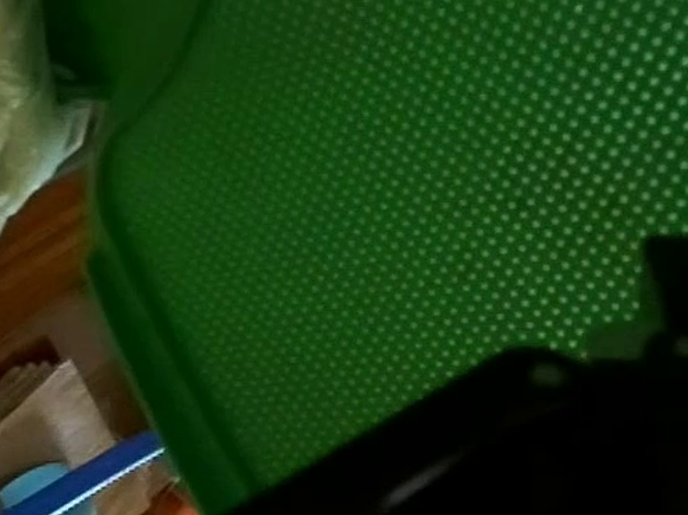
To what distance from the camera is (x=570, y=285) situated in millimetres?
199

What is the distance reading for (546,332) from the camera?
0.203m

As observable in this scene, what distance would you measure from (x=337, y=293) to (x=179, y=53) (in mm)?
66

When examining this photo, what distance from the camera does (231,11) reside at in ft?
0.747

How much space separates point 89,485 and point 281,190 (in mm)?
275

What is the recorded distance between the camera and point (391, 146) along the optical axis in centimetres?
21.4

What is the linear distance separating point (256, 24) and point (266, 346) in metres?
0.072

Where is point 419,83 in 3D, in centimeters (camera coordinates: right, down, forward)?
(1.6, -3.6, 20.8)

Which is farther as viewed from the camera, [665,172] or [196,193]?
[196,193]

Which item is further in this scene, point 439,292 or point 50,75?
point 50,75

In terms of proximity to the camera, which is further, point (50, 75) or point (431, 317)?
point (50, 75)

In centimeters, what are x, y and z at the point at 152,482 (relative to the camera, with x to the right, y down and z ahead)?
(-10.5, 12.6, 60.7)

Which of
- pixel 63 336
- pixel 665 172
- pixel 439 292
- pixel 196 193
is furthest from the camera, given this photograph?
pixel 63 336

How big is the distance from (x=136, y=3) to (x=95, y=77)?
0.076ft

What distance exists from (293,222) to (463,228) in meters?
0.041

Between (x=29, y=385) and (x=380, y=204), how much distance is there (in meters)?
0.295

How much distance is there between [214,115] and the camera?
236 millimetres

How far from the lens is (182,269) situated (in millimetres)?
248

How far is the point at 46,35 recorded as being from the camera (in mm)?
249

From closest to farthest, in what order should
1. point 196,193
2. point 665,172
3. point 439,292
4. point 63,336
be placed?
point 665,172 → point 439,292 → point 196,193 → point 63,336

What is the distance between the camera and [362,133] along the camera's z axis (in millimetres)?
217

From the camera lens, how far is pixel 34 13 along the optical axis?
238 millimetres

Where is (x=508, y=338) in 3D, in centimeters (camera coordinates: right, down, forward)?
(3.4, 1.7, 20.8)
